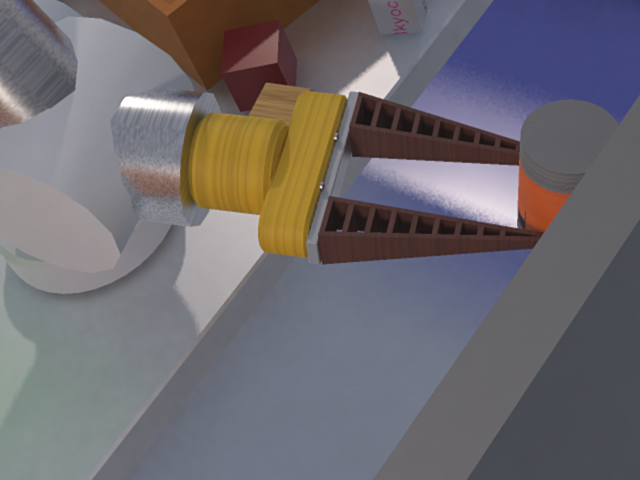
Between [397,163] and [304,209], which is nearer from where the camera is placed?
[304,209]

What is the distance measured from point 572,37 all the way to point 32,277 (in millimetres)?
1092

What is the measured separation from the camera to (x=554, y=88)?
173.7cm

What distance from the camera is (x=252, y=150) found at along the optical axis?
693mm

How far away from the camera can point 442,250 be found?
67.5 centimetres

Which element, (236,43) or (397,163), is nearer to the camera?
(236,43)

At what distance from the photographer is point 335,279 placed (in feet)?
5.46

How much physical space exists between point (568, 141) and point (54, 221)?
268mm

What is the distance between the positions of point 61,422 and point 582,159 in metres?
0.36

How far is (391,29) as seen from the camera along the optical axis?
0.92 metres

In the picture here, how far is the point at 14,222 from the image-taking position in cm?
72.7

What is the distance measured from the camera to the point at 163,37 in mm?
938

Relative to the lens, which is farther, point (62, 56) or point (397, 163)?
point (397, 163)

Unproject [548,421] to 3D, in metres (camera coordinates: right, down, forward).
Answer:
(0.058, 0.046, 0.343)

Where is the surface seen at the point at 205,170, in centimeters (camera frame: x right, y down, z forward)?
(-5.9, -3.6, 69.8)

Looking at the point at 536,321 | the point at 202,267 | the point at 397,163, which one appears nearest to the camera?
the point at 536,321

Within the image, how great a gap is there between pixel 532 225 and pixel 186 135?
0.18 meters

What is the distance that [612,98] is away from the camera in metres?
1.70

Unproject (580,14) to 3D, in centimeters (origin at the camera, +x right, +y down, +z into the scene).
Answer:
(34.7, -30.1, 179.8)

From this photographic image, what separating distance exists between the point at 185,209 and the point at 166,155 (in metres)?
0.03

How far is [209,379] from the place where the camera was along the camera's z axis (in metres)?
1.63

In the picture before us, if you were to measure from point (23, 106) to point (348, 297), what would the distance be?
97.9 centimetres

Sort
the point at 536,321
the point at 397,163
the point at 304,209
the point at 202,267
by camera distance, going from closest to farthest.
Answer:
the point at 536,321 < the point at 304,209 < the point at 202,267 < the point at 397,163
